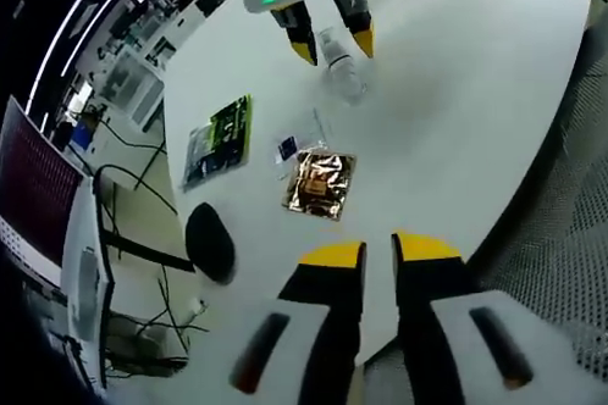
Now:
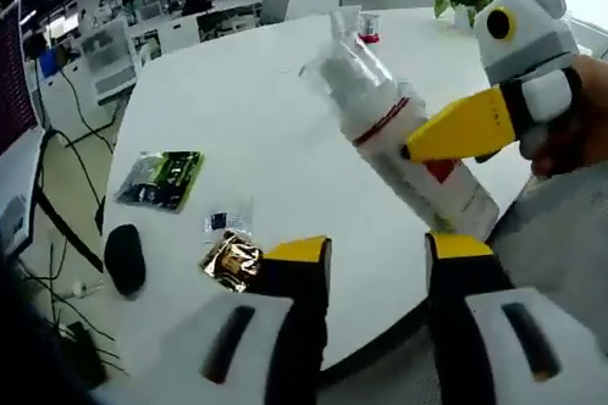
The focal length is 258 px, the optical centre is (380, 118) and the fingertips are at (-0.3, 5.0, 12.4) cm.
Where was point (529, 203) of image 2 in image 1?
[600, 28]
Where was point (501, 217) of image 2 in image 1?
[577, 56]
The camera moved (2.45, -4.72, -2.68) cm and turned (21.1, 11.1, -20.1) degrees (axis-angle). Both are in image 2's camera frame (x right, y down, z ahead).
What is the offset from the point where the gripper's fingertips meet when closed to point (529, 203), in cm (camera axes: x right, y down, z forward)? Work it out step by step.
Match in image 1: (600, 28)
Lens distortion: too large to triangulate
Depth ~ 29.0 cm
Right of the camera ~ 19.9 cm
Down from the camera ~ 11.4 cm
From the fingertips = (right, down, depth) - fingertips = (19.9, 11.4, 29.0) - (-0.3, 5.0, 12.4) = (20.2, 6.4, 16.6) cm
Between the fingers? no
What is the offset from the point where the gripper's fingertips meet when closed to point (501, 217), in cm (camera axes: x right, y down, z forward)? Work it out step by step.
Match in image 1: (577, 56)
Lens distortion: too large to triangulate
Depth ~ 29.2 cm
Right of the camera ~ 15.8 cm
Down from the camera ~ 13.0 cm
From the fingertips = (right, down, depth) - fingertips = (15.8, 13.0, 29.2) - (-0.3, 5.0, 12.4) = (16.1, 8.0, 16.8) cm
Between the fingers? no
